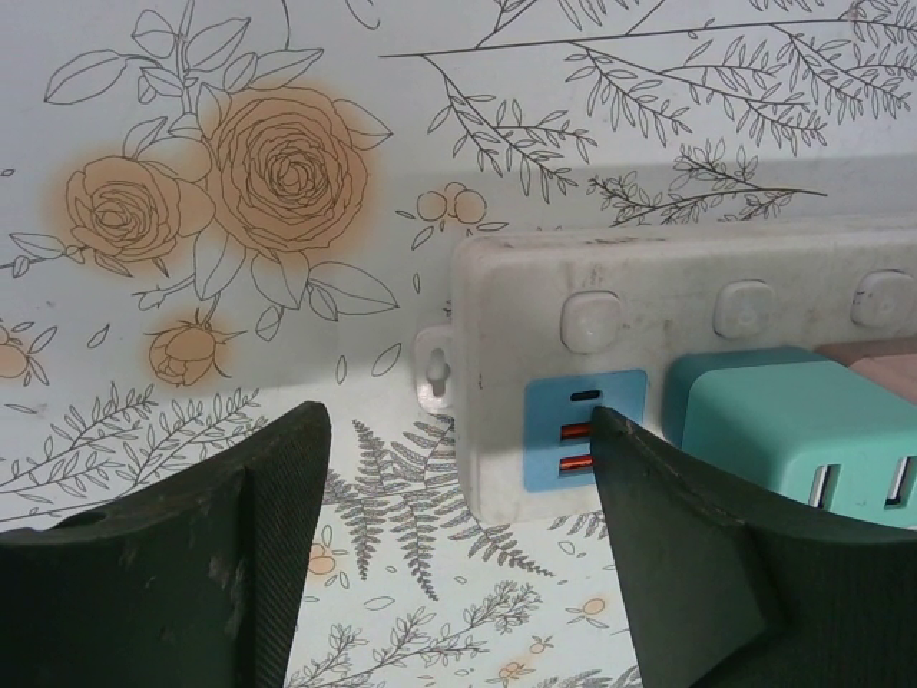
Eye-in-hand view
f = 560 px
Depth of the socket strip @ 562,304 from the viewer? Use a full sentence. Answer: The socket strip @ 562,304 sits 13.8 centimetres from the camera.
Sideways distance, fingertips to the teal plug @ 784,419? Use a full sentence. Answer: The left-right offset of the teal plug @ 784,419 with respect to the end effector is 6.8 centimetres right.
State the lateral offset of the socket strip @ 562,304 with respect to the gripper tips. Use a full sentence. Answer: Taken left-right from the claw, the socket strip @ 562,304 is located 2.5 centimetres right.
